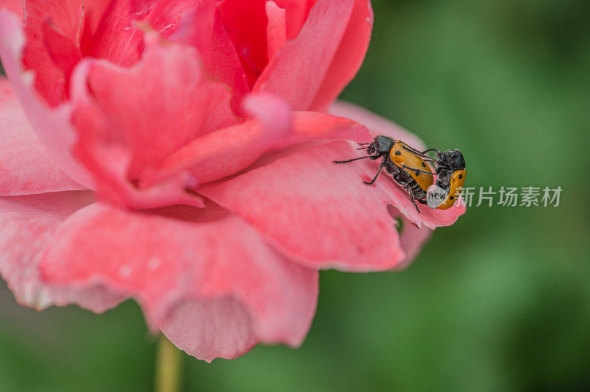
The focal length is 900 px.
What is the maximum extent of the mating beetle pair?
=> around 19 mm
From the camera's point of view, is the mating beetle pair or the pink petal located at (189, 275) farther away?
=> The mating beetle pair, I'd say.
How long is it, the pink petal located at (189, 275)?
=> It's about 38 mm long.
